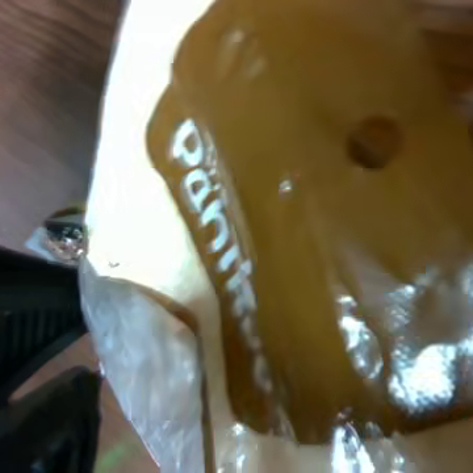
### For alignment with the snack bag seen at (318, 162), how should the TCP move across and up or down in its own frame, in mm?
6mm right; 41mm up

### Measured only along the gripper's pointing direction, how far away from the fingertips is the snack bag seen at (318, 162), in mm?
41mm

